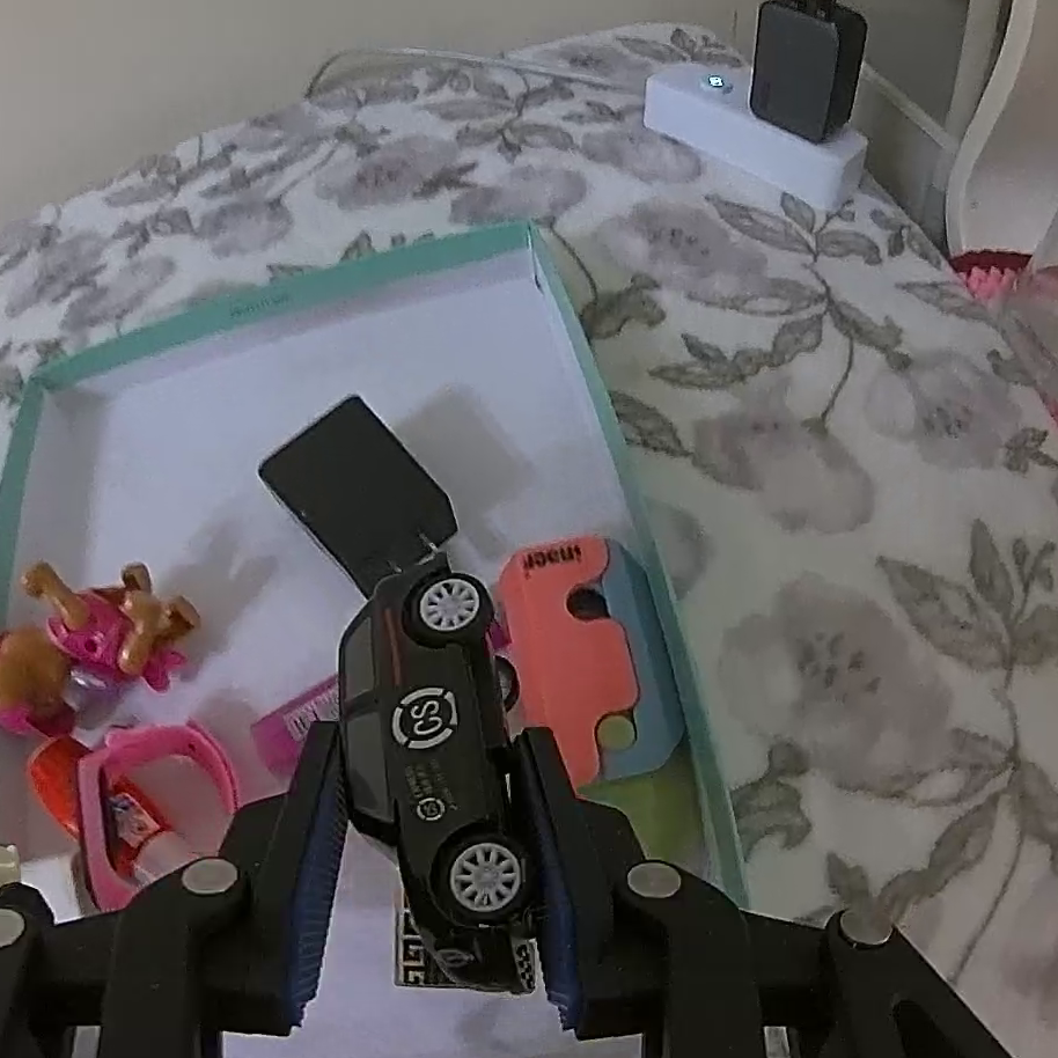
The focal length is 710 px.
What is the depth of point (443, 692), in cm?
10.7
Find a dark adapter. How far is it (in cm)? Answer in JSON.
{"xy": [805, 78], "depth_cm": 23.1}
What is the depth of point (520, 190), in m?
0.314
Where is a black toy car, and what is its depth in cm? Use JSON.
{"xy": [419, 678], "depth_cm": 10.9}
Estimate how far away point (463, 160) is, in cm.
33.3
